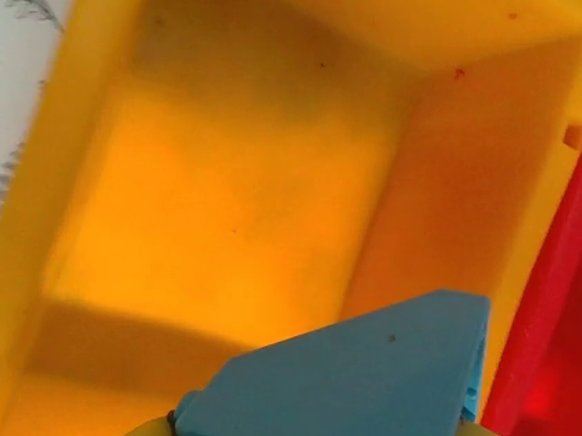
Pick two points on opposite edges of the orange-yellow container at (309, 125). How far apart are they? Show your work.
Actual size ≈ 11.8 cm
Edge pixels: (34, 129), (516, 298)
Apparent size = √((516 − 34)² + (298 − 129)²) = 511 px
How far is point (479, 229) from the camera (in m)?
0.155
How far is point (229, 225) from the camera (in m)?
0.187
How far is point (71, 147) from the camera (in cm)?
10.2
